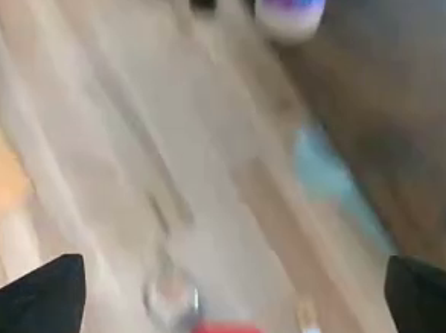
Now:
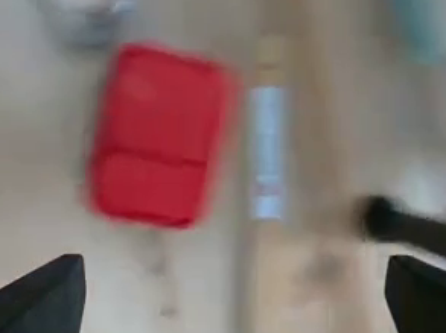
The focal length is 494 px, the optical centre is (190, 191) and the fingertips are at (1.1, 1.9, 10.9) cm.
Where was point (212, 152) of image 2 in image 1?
out of view
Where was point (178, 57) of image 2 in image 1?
[232, 326]
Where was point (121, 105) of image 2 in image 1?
out of view
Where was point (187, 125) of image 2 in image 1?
out of view
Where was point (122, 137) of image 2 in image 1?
out of view
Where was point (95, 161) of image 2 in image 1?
out of view
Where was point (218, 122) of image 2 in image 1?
out of view
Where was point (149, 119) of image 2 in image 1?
out of view
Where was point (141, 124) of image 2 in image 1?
out of view
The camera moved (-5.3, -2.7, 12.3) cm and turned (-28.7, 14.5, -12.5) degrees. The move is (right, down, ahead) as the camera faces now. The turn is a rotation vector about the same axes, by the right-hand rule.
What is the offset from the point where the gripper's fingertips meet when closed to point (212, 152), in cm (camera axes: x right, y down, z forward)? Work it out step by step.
Match in image 1: out of view, so can't triangulate
Depth by eye ~ 19.0 cm
Right of the camera = (x - centre x) * depth / focal length = (212 - 190) * 19.0 / 494 = 0.8 cm
Down from the camera = (y - centre y) * depth / focal length = (152 - 191) * 19.0 / 494 = -1.5 cm
Offset = (right, down, depth) - fingertips = (0.8, -1.5, 19.0) - (1.1, 1.9, 10.9) = (-0.3, -3.4, 8.1) cm
Would closing now pinch that exact spot? no
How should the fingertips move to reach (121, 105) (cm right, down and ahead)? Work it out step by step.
Match in image 1: out of view, so can't triangulate
Depth by eye ~ 17.9 cm
Right of the camera = (x - centre x) * depth / focal length = (121 - 190) * 17.9 / 494 = -2.5 cm
Down from the camera = (y - centre y) * depth / focal length = (105 - 191) * 17.9 / 494 = -3.1 cm
Offset = (right, down, depth) - fingertips = (-2.5, -3.1, 17.9) - (1.1, 1.9, 10.9) = (-3.6, -5.0, 7.0) cm
Would closing now pinch that exact spot? no
